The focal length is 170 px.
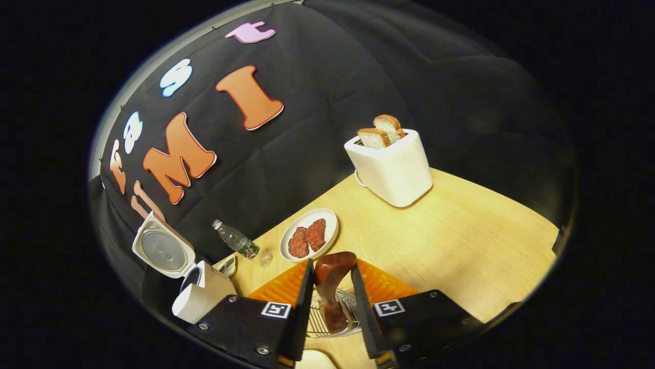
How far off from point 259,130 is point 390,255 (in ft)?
1.857

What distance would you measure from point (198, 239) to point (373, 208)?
813mm

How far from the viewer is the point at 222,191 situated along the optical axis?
1.814ft

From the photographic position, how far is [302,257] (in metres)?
0.356

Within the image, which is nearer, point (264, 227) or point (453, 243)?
point (453, 243)

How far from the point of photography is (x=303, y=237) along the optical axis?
41.5 centimetres

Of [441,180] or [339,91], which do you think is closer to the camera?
[441,180]

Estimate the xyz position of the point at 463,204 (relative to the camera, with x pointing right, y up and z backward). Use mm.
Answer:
(261, -36, -238)

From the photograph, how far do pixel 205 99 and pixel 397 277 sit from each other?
0.807 metres

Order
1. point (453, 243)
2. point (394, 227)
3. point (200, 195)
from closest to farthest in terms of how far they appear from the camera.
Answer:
point (453, 243), point (394, 227), point (200, 195)

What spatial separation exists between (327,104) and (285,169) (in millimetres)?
314

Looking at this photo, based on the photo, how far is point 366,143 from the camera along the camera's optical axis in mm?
329

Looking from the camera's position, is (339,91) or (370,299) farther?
(339,91)

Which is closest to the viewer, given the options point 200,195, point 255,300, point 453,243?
point 255,300

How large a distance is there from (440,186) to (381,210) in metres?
0.157

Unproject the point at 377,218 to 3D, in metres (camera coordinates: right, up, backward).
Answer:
(0.111, -0.079, -0.354)

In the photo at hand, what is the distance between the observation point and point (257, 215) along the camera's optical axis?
629 mm

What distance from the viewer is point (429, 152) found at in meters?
0.655

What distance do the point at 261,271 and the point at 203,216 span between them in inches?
15.90

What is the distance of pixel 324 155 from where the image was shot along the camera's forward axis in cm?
60.1

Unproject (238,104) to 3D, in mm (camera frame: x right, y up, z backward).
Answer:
(-323, 336, -452)

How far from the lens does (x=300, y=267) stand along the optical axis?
12.7 cm

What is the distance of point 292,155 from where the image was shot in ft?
1.884
